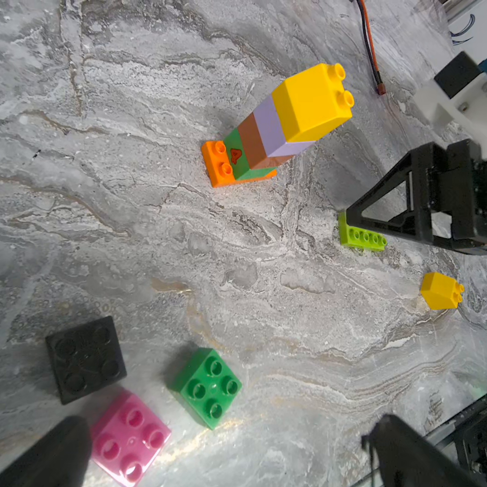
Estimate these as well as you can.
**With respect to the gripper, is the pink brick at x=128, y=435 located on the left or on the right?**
Going by the photo, left.

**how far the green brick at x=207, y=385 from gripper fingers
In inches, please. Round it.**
Around 4 inches to the green brick at x=207, y=385.

